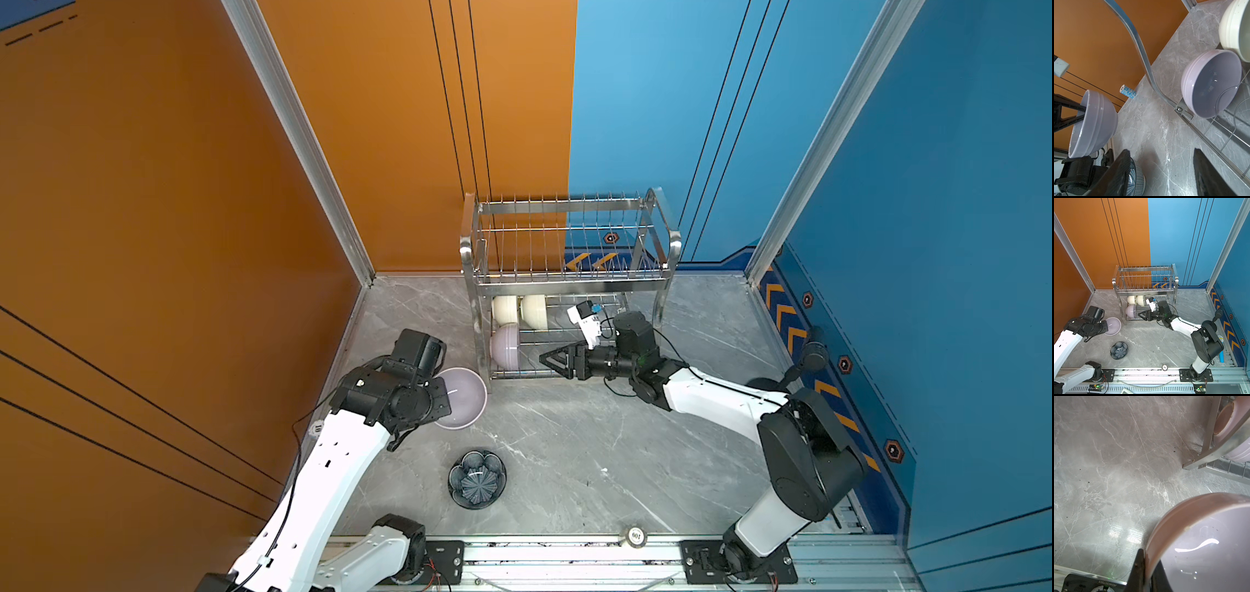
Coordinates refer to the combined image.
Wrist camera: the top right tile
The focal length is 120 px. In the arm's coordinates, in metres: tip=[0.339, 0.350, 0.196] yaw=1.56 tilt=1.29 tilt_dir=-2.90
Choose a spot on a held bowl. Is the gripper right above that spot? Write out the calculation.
Held bowl: pixel (1095, 123)
Going straight down, the gripper lands at: (1234, 180)
Offset right in the image ≈ -0.138 m
Offset up in the image ≈ 0.064 m
Image right, in the arm's axes = (cos(yaw), sin(yaw)) = (cos(1.56), sin(1.56)) = (0.011, 1.000)
Image up, in the arm's axes = (-sin(yaw), cos(yaw)) = (-1.000, 0.011)
Move = offset right × image right + offset up × image up = -0.138 × (0.011, 1.000) + 0.064 × (-1.000, 0.011) = (-0.066, -0.137) m
Goal = tip + move = (0.339, 0.350) + (-0.066, -0.137) = (0.273, 0.213) m
Length of the move = √((-0.066)² + (-0.137)²) = 0.152 m
Lined up (within 0.02 m)? 0.152 ≥ 0.02, so no
